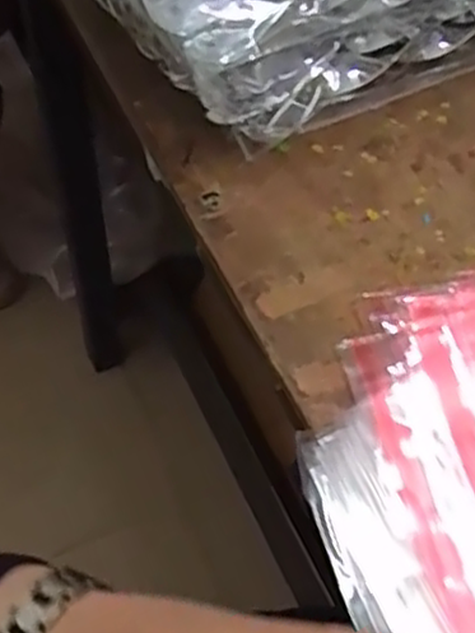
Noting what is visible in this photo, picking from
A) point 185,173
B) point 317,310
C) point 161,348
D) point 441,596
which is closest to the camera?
point 441,596

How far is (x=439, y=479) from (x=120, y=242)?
0.750m

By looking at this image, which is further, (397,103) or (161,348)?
(161,348)

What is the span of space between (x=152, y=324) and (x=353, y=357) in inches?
30.28

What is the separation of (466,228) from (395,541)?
6.48 inches

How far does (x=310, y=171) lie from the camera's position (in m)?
0.417

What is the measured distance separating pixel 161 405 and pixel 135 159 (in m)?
0.334

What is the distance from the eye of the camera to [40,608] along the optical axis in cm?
22.1

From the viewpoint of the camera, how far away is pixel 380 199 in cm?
40.6

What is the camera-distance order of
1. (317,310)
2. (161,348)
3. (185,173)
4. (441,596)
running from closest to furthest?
(441,596), (317,310), (185,173), (161,348)

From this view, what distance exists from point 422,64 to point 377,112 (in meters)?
0.048

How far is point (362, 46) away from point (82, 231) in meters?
0.738

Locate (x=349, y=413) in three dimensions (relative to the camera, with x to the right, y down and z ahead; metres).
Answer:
(0.045, 0.038, 0.332)

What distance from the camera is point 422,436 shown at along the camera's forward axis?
322 millimetres

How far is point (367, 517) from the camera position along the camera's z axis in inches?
12.14

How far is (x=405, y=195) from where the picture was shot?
40.8 cm

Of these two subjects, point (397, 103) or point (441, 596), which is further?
point (397, 103)

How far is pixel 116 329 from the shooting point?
111.3 centimetres

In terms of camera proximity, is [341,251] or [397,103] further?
[397,103]

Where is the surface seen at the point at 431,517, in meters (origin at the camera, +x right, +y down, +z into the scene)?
(0.072, 0.074, 0.308)

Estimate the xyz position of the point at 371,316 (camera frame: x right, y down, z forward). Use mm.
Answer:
(57, 0, 353)

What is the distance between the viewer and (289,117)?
1.293 feet

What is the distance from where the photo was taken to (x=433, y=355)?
0.337m
